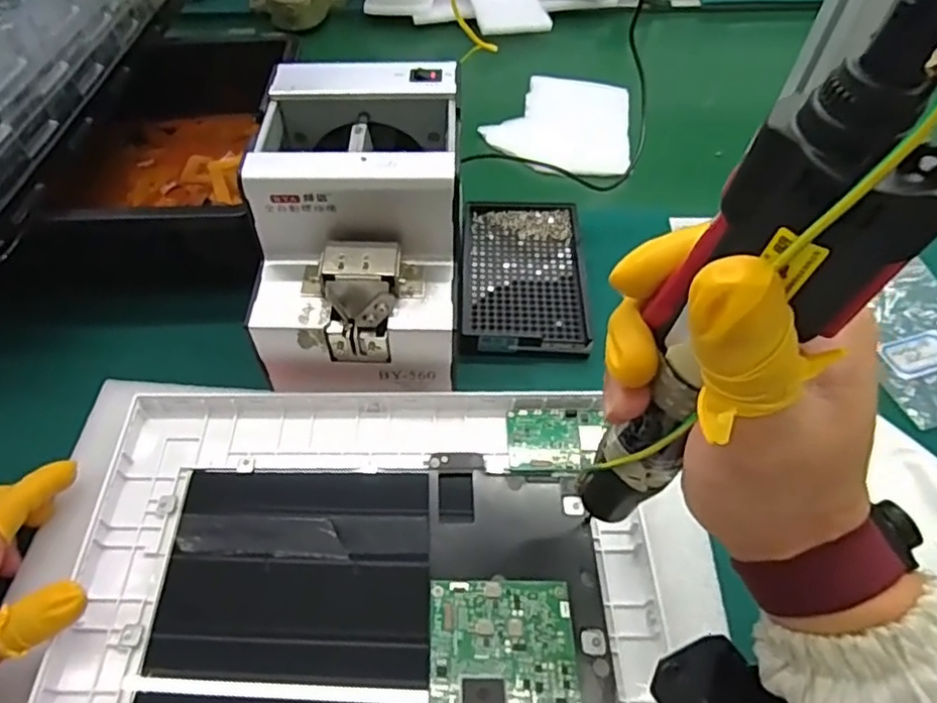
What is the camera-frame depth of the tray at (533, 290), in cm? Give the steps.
Edge pixels: (525, 204), (525, 354)
Real size parallel to the image plane: about 11.4 cm
Size in the image = 354 - 204 = 150 px
Focal length: about 630 px
Distance = focal length * real size / size in the image = 630 * 11.4 / 150 = 47.9 cm
